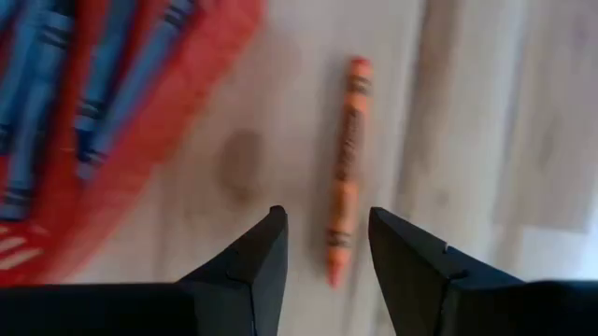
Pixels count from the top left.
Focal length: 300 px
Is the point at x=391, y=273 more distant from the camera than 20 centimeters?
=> No
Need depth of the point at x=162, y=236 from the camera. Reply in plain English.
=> The camera is separated from the point at x=162, y=236 by 12.5 centimeters.
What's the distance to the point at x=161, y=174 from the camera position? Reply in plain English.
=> The distance from the camera to the point at x=161, y=174 is 12.4 centimeters.
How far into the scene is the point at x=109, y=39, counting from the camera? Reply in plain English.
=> The picture puts the point at x=109, y=39 at a depth of 11.3 centimeters.
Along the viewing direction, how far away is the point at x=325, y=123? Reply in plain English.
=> From where the picture was taken, the point at x=325, y=123 is about 12.5 centimeters away.
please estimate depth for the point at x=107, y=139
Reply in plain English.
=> The camera's distance to the point at x=107, y=139 comes out to 11.5 centimeters.
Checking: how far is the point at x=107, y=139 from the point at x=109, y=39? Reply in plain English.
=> The direct distance between the point at x=107, y=139 and the point at x=109, y=39 works out to 3.8 centimeters.
